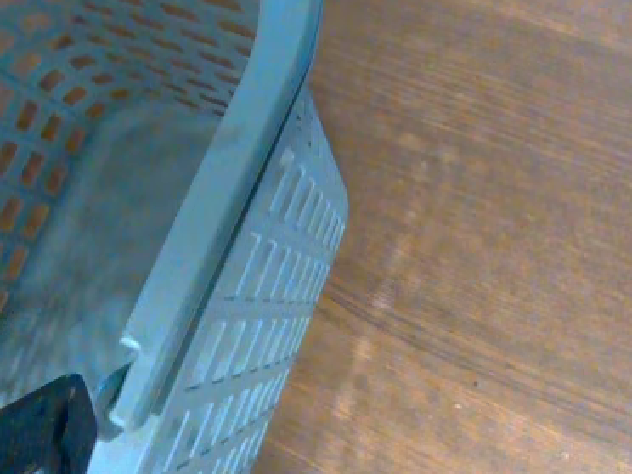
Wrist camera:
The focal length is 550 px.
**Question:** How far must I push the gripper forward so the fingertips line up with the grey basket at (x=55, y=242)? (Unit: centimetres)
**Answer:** 30.7 centimeters.

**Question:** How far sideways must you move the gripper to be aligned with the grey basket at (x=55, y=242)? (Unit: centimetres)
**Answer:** Left 24.9 centimeters.

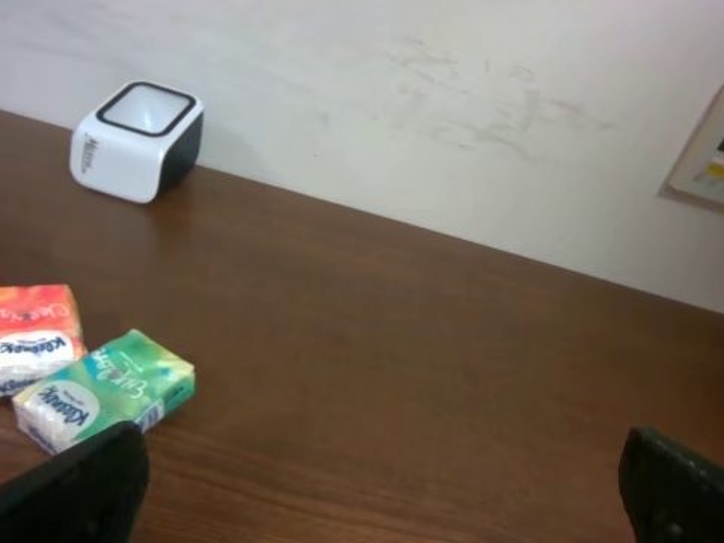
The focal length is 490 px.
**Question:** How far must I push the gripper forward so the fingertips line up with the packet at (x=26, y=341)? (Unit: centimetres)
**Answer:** 15.5 centimeters.

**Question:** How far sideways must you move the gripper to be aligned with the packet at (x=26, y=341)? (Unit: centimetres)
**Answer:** Left 19.8 centimeters.

